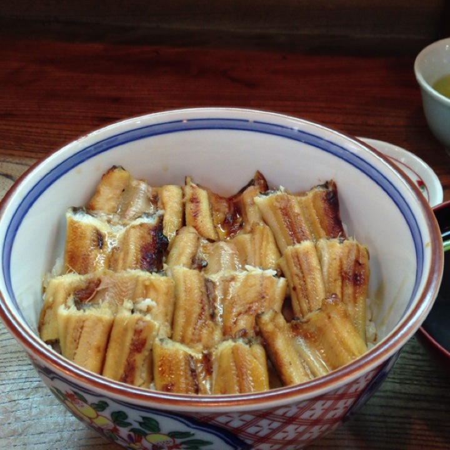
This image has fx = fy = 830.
Operator: Work out which of the small white dish seen at <412, 169> and the grilled eel fillet seen at <108, 295> is closer to the camera. Reply in plain English.
Robot: The grilled eel fillet, by the look of it.
Operator: What is the maximum extent of the grilled eel fillet seen at <108, 295>, in inches? Reply in plain English.
Robot: Around 1.9 inches long.
